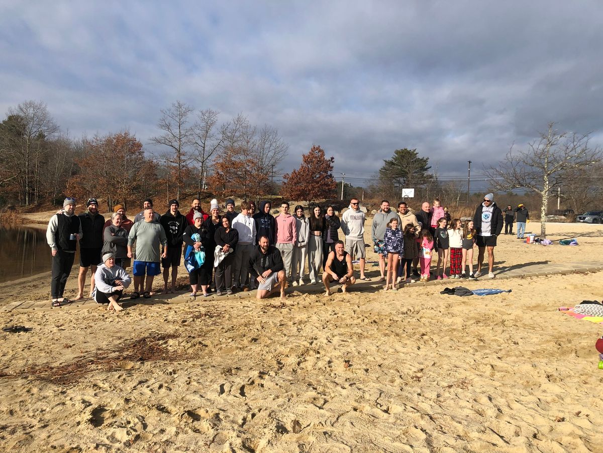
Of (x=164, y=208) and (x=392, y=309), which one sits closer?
(x=392, y=309)

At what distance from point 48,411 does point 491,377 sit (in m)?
4.32

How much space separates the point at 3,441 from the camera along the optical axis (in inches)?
106

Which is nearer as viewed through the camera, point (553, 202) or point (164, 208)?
point (164, 208)

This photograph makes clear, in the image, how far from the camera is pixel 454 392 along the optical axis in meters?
3.55

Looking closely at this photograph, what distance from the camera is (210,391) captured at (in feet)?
11.5

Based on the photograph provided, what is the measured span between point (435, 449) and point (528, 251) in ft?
42.2

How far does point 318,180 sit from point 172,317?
1047 inches

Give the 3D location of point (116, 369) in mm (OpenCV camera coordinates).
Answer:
(-2041, 1580, 3930)

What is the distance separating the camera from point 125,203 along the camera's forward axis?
3491 centimetres

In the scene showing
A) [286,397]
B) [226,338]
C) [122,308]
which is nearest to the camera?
[286,397]

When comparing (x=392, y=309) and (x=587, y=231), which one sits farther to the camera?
(x=587, y=231)

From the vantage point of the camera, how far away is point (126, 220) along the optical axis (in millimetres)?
7332

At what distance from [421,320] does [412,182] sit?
1477 inches

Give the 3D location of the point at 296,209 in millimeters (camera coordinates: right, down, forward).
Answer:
(-117, -373, 7871)

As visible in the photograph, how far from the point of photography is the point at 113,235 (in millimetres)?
6512

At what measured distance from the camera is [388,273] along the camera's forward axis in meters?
7.62

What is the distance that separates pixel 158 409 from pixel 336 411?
1.59 meters

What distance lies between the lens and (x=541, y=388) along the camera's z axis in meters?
3.61

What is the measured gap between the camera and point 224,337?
4.98 m

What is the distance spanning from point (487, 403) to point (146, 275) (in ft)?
20.3

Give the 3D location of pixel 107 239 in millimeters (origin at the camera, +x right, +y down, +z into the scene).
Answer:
(-3533, 234, 6484)

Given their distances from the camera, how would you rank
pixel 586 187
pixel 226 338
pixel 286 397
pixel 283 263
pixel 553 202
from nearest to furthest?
pixel 286 397
pixel 226 338
pixel 283 263
pixel 586 187
pixel 553 202
